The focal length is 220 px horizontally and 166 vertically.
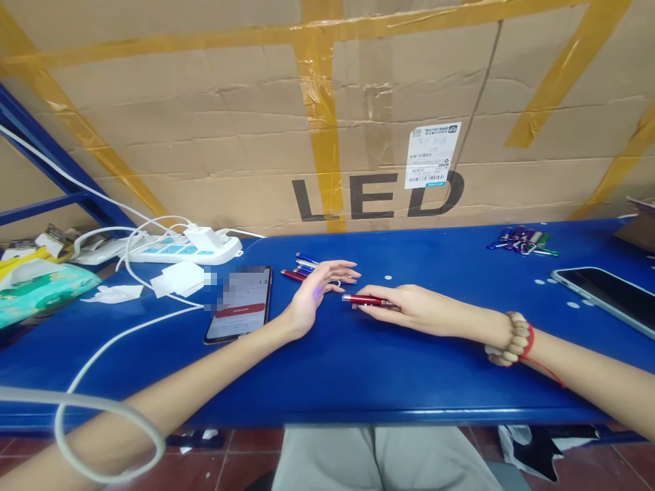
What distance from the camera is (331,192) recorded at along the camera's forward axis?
42.9 cm

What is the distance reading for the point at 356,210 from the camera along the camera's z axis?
458 millimetres

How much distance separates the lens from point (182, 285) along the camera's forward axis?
36.5 centimetres

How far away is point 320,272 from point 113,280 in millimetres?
462

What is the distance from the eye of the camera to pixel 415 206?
0.447 meters

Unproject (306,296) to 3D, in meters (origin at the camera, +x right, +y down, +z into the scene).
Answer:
(-0.022, 0.069, 0.221)

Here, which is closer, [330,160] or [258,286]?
[258,286]

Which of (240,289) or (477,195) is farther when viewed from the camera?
(477,195)

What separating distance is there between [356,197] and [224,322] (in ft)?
1.184

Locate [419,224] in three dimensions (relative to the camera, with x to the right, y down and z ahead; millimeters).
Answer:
(206, -63, 478)

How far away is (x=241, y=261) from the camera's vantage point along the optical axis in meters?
0.422

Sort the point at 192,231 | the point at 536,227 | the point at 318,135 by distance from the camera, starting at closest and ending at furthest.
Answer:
the point at 318,135 → the point at 192,231 → the point at 536,227

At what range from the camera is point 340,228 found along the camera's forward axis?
49.6 centimetres

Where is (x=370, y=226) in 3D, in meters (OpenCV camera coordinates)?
(0.099, -0.058, 0.490)

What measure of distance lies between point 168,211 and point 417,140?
0.516 metres

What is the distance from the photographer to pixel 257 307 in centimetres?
30.2

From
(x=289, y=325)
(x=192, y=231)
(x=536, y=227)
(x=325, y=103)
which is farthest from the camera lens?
(x=536, y=227)

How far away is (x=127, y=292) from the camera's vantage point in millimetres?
346

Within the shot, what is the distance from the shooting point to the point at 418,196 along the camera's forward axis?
429mm

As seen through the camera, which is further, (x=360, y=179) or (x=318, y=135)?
(x=360, y=179)

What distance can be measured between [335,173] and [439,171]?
0.626 ft

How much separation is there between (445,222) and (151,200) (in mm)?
623

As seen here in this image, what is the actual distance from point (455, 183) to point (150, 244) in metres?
0.627
